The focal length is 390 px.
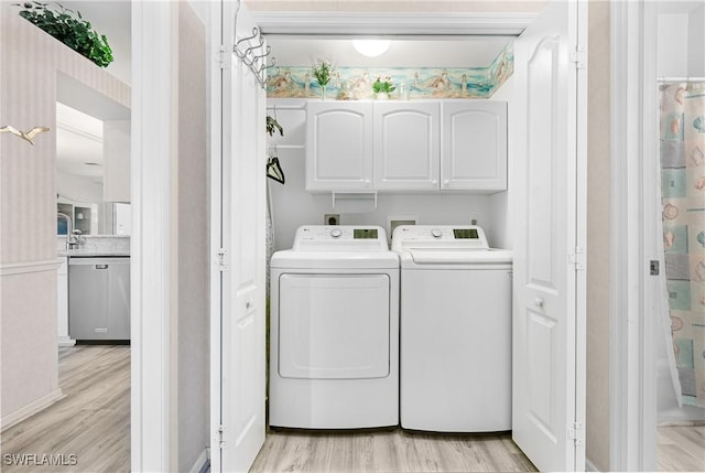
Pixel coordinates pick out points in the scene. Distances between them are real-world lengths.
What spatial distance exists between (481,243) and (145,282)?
6.93 feet

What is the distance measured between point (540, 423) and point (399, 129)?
1.87m

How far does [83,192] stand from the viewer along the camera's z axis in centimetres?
752

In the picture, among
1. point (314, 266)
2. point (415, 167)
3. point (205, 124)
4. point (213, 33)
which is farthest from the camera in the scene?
point (415, 167)

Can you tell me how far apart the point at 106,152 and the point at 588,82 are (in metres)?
4.05

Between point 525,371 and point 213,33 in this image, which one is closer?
point 213,33

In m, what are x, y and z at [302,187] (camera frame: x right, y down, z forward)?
(-0.37, -0.36, 2.92)

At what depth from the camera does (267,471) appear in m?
1.79

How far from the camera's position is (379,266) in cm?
211

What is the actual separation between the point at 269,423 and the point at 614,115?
221 cm

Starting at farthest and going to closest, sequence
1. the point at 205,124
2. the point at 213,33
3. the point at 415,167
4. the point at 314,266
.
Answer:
the point at 415,167, the point at 314,266, the point at 205,124, the point at 213,33

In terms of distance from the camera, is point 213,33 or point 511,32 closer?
point 213,33

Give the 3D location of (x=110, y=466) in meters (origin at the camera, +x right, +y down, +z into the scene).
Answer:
(-1.10, 1.04, 1.77)

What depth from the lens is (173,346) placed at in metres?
1.46

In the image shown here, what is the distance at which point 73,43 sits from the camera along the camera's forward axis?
2.58 metres

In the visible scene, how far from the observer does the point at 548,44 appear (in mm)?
1675

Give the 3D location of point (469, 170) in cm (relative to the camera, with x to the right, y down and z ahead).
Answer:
(80, -45, 266)

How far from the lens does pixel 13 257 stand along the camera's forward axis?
2.15 metres

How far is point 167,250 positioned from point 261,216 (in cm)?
57

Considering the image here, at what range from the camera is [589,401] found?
5.56ft

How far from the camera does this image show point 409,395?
2.10 metres

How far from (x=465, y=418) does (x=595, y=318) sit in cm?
86

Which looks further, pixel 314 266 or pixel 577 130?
pixel 314 266
